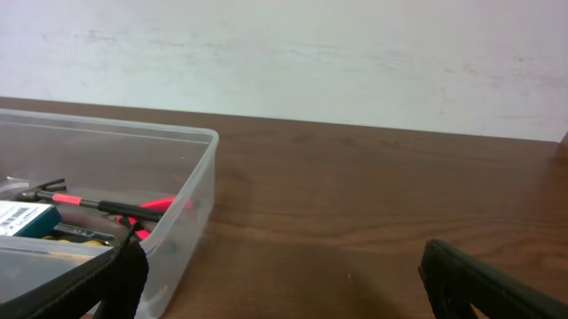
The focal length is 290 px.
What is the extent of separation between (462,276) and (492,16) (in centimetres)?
59.2

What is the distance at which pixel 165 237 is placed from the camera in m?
0.208

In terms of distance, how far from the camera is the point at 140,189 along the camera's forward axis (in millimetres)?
384

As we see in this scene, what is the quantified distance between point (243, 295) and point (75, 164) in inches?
10.90

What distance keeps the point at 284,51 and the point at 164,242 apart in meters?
0.415

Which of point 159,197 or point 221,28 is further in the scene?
point 221,28

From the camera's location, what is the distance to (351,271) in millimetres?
297

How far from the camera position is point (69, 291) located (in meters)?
0.063

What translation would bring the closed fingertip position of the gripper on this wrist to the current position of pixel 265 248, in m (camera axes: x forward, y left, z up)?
(0.223, 0.017, -0.065)

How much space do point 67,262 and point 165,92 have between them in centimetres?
45.8

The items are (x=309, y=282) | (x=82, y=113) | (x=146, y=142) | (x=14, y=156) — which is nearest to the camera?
(x=309, y=282)

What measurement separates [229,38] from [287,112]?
0.181 meters

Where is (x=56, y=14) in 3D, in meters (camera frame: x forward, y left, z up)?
(0.524, 0.413, 0.264)

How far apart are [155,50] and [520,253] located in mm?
642

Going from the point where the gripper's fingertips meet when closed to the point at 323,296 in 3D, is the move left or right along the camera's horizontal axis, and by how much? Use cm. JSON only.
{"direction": "right", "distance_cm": 4.0}

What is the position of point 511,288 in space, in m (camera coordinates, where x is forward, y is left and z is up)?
(0.062, -0.050, -0.029)

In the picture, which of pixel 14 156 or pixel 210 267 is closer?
pixel 210 267

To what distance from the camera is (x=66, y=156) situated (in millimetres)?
359

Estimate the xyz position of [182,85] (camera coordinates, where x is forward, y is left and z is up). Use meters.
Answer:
(0.580, 0.200, 0.147)

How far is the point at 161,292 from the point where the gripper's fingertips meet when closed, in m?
0.202

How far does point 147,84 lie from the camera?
1.915 ft

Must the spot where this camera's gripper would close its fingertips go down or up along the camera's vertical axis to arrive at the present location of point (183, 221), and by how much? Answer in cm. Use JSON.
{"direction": "down", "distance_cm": 2.2}

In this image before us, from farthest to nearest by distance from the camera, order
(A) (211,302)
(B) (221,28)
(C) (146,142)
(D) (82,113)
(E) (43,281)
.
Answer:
(D) (82,113), (B) (221,28), (C) (146,142), (A) (211,302), (E) (43,281)

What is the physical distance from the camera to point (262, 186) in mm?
416

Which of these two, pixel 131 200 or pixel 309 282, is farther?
pixel 131 200

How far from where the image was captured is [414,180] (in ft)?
1.484

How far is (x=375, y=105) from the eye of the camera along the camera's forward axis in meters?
0.586
